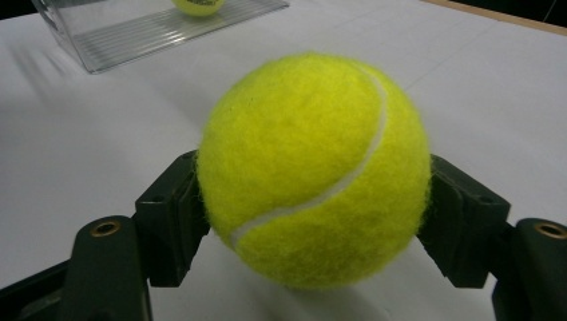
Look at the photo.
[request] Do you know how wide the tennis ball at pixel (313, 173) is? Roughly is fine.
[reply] 5 centimetres.
